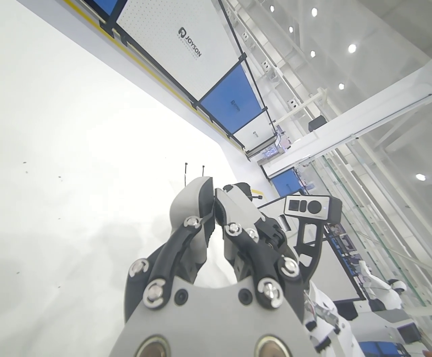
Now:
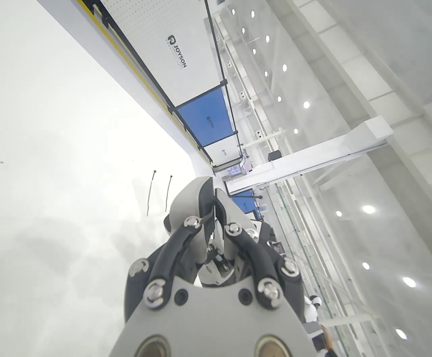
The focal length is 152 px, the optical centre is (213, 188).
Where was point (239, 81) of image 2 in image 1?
[260, 51]
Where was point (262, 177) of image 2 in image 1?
[304, 151]
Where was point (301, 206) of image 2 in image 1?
[361, 176]
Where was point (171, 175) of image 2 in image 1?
[203, 165]
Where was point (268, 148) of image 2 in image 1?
[307, 117]
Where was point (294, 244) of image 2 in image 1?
[357, 222]
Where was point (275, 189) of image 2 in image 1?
[323, 163]
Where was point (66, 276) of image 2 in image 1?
[122, 268]
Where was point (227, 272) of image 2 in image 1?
hidden
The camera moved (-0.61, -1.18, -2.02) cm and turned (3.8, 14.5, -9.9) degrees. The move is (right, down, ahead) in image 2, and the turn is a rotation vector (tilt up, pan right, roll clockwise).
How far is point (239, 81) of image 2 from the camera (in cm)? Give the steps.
In image 1: (260, 51)
Lens distortion: small
Without the rotation = (260, 51) rotated by (-3.8, -14.5, 9.9) degrees = (238, 81)
Shift in x = 238 - 239 = -1 px, too small to triangulate
Estimated depth ≈ 455.7 cm
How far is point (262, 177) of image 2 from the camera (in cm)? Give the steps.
In image 1: (304, 151)
Lens distortion: small
Without the rotation = (304, 151) rotated by (-3.8, -14.5, 9.9) degrees = (261, 176)
Shift in x = 261 - 262 = -1 px, too small to triangulate
Estimated depth ≈ 383.7 cm
